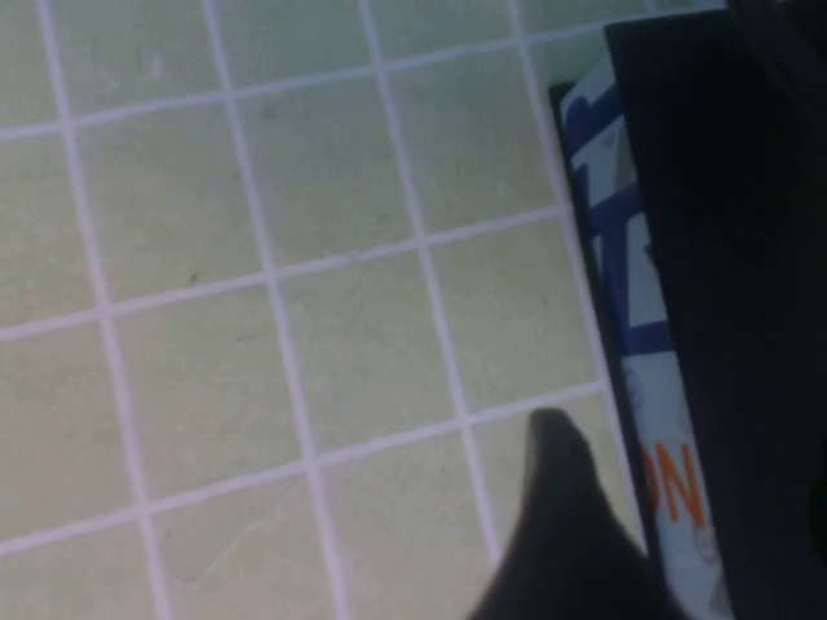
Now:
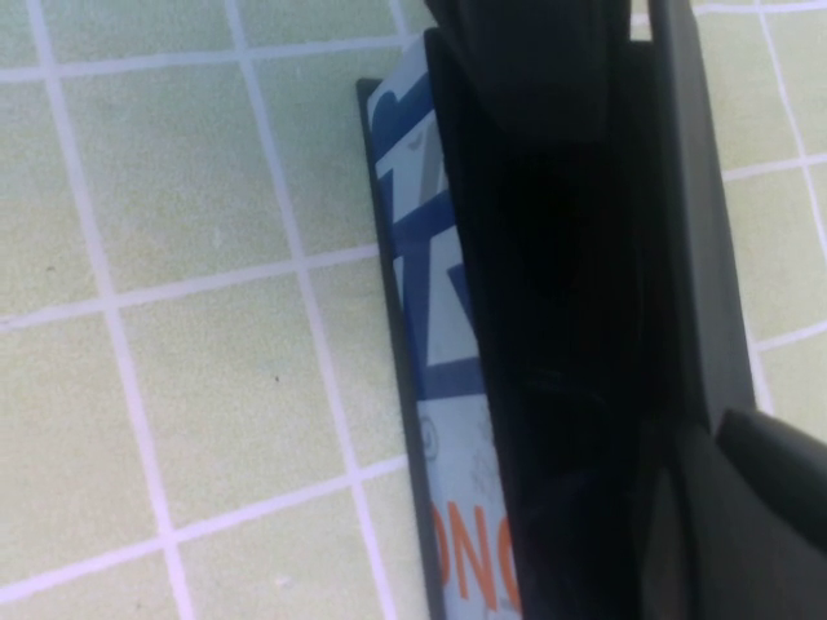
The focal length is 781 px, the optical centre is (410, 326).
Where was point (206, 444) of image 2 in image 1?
[491, 351]
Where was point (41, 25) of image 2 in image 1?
[367, 29]
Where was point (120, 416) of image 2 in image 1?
[430, 327]
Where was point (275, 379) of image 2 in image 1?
[542, 302]
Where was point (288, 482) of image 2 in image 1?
[554, 384]
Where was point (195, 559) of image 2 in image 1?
[486, 438]
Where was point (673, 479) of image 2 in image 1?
on the gripper
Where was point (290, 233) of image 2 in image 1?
[552, 184]
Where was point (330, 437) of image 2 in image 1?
[586, 350]
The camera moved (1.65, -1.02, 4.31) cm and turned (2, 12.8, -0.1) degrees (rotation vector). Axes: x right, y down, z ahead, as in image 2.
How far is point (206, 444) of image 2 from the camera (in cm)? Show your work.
Match in image 1: (491, 351)
Lens distortion: small
Without the rotation = (491, 351) rotated by (-2, -12.8, 0.1) degrees = (316, 379)
Disparity in x = 316 − 206 = 110 px
Pixels from centre = 316 − 410 = -94 px
Depth = (focal length × move right − pixels from centre × move ahead) ÷ disparity = (781 × 1.65 − (-94) × 4.31) ÷ 110 = (1288.65 − (-405.14)) ÷ 110 = 1693.79 ÷ 110 = 15.4 cm
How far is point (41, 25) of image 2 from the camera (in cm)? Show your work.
Match in image 1: (367, 29)
Lens distortion: small
Without the rotation = (367, 29) rotated by (-2, -12.8, 0.1) degrees = (189, 49)
Disparity in x = 189 − 41 = 148 px
Pixels from centre = 189 − 410 = -221 px
Depth = (focal length × move right − pixels from centre × move ahead) ÷ disparity = (781 × 1.65 − (-221) × 4.31) ÷ 148 = (1288.65 − (-952.51)) ÷ 148 = 2241.16 ÷ 148 = 15.1 cm
